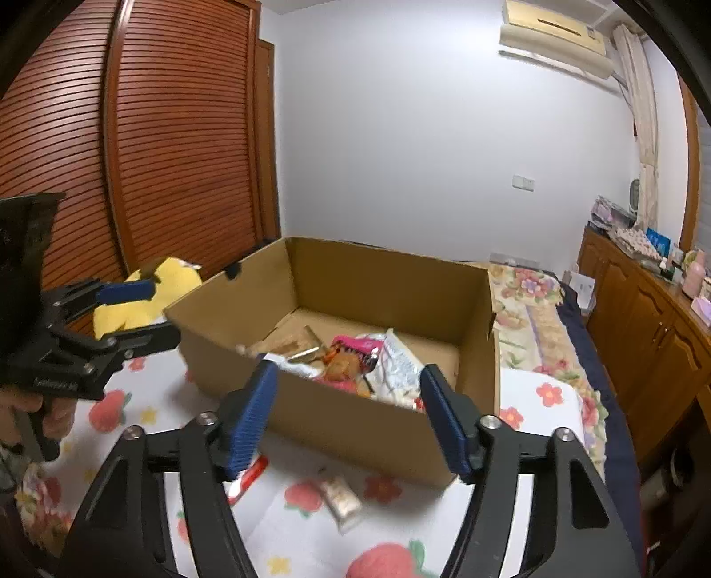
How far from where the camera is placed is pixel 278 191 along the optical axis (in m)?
2.22

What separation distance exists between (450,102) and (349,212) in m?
1.17

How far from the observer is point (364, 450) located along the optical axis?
7.62 inches

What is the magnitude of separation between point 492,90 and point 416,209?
1095 mm

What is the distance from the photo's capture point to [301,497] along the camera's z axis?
7.51 inches

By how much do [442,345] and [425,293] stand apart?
81 millimetres

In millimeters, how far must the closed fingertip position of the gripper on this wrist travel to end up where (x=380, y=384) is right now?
170

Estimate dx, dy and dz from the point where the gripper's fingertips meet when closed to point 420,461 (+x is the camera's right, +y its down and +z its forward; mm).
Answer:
(53, 90, 46)

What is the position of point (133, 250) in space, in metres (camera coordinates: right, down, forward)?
(-0.668, -0.139, 0.650)

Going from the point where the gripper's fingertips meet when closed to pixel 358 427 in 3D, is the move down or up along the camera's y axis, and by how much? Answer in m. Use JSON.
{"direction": "down", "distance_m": 0.057}

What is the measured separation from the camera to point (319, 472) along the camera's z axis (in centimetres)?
21.5

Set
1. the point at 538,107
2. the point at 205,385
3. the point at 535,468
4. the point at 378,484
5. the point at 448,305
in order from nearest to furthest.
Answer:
1. the point at 535,468
2. the point at 378,484
3. the point at 205,385
4. the point at 448,305
5. the point at 538,107

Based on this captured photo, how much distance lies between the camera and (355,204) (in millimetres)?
2057

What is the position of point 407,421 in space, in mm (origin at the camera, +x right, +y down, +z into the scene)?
(36, 77, 152)

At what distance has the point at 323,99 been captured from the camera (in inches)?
66.81

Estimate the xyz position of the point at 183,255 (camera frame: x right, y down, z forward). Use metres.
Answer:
(-0.599, -0.143, 0.860)

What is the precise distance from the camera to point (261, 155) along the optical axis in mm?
1128

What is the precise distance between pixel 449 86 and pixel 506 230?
3.668 feet

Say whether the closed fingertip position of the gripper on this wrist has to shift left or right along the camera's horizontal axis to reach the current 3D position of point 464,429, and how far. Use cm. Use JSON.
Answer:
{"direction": "right", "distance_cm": 3.5}

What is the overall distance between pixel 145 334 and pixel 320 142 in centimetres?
213.4

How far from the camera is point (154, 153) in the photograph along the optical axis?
0.63 m

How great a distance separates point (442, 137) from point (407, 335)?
1739 millimetres

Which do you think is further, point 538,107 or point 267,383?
point 538,107

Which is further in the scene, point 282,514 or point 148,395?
point 148,395

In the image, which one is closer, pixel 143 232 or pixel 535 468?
pixel 535 468

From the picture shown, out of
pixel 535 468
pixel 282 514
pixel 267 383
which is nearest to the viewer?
pixel 535 468

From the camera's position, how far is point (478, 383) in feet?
0.67
